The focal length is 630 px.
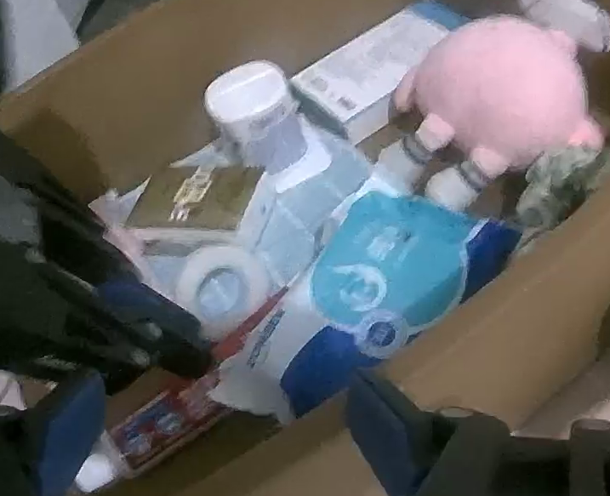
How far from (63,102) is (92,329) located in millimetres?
208

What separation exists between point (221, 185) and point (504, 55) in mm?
186

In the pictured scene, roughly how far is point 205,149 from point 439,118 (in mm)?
171

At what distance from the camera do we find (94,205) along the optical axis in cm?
41.8

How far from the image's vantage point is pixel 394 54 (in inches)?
17.04

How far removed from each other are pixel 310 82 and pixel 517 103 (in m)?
0.157

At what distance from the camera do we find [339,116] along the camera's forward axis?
41.1 centimetres

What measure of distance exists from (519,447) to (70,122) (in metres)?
0.355

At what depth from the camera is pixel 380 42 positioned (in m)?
0.441

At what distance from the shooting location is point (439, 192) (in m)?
0.340

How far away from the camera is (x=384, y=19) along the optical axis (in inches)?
17.47

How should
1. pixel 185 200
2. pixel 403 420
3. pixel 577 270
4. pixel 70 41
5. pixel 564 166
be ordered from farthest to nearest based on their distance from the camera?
pixel 70 41, pixel 185 200, pixel 564 166, pixel 577 270, pixel 403 420

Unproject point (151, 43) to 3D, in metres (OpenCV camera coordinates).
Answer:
(-0.093, -0.127, 0.375)

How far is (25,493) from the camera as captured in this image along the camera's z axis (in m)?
0.070

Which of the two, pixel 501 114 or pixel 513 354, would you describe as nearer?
pixel 513 354

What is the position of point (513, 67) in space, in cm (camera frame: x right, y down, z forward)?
(11.7, -9.9, 33.3)

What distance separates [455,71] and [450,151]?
46 millimetres

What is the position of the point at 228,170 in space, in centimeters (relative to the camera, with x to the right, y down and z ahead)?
(-4.7, -4.9, 39.6)

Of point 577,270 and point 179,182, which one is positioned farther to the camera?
point 179,182

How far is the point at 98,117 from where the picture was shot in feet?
1.267

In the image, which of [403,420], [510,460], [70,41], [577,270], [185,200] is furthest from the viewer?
[70,41]

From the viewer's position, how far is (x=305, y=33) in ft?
1.381

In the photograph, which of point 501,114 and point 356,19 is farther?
point 356,19
